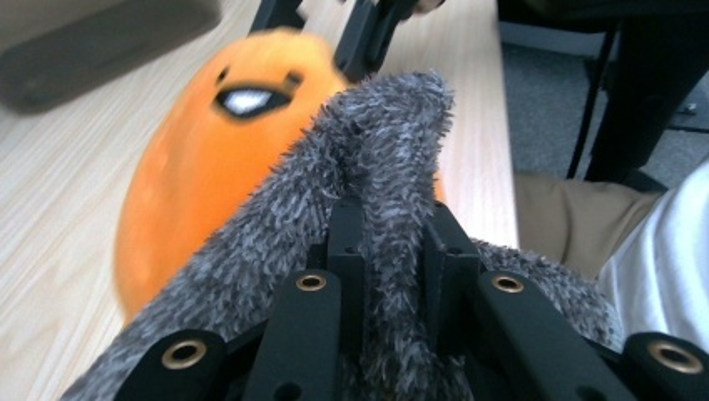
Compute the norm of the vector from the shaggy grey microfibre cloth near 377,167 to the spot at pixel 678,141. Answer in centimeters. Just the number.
141.6
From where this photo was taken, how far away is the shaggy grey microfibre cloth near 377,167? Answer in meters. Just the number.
0.089
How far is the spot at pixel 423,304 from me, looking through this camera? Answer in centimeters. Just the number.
8.4
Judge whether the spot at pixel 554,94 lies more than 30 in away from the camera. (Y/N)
Y
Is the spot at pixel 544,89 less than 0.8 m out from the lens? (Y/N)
N
